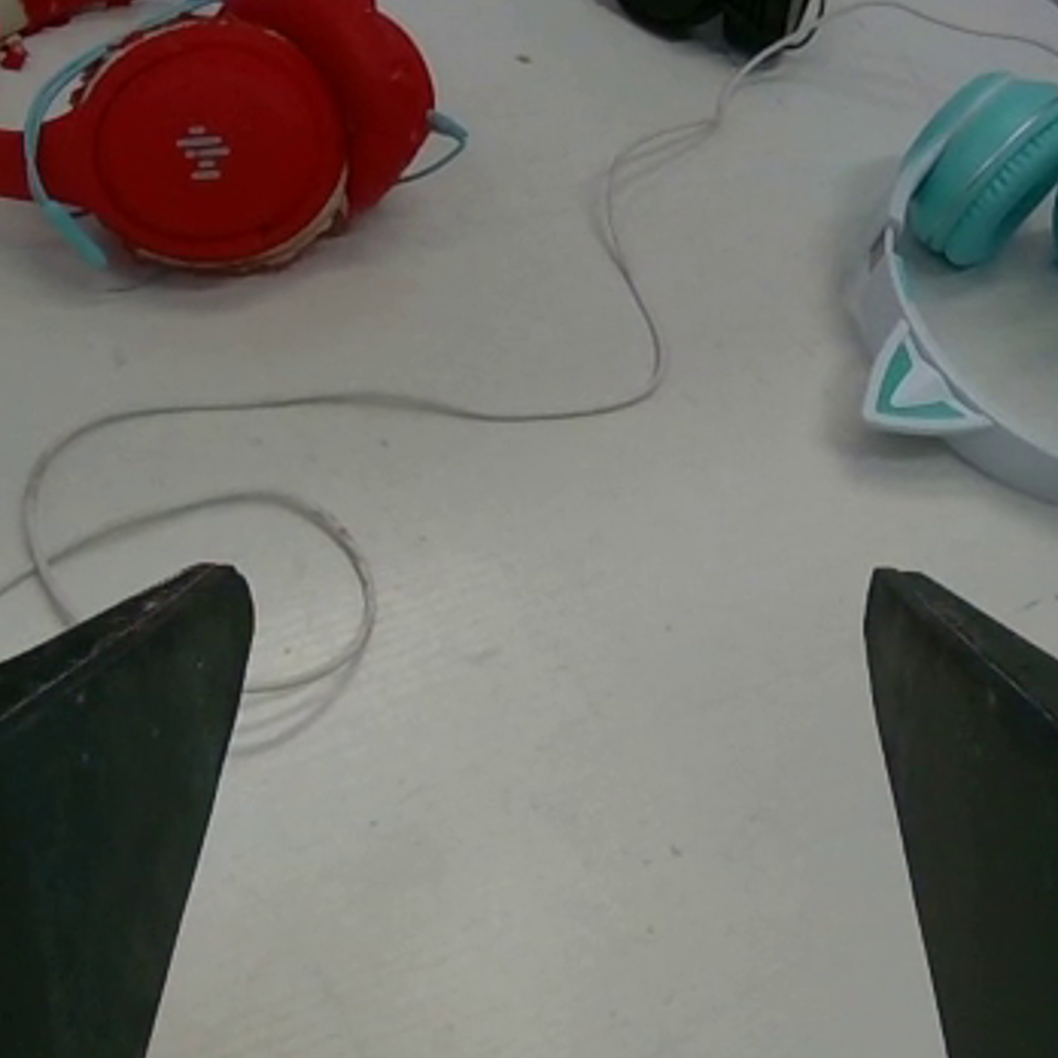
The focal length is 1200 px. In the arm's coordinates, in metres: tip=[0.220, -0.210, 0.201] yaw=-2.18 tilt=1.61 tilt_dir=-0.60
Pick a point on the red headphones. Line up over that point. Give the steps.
Red headphones: at (223, 138)
Spot straight below the gripper: (348, 1029)
Gap right in the picture ≈ -0.085 m
Gap up in the picture ≈ 0.238 m
Picture right, in the arm's axes = (cos(yaw), sin(yaw)) = (cos(-2.18), sin(-2.18)) = (-0.572, -0.820)
Picture up, in the arm's axes = (-sin(yaw), cos(yaw)) = (0.820, -0.572)
Move = gap right * picture right + gap up * picture up = -0.085 * (-0.572, -0.820) + 0.238 * (0.820, -0.572) = (0.244, -0.066) m
New position = tip + move = (0.220, -0.210) + (0.244, -0.066) = (0.464, -0.276) m
Length of the move = sqrt(0.244^2 + (-0.066)^2) = 0.253 m
Lined up already (within 0.02 m)? 0.253 >= 0.02, so no
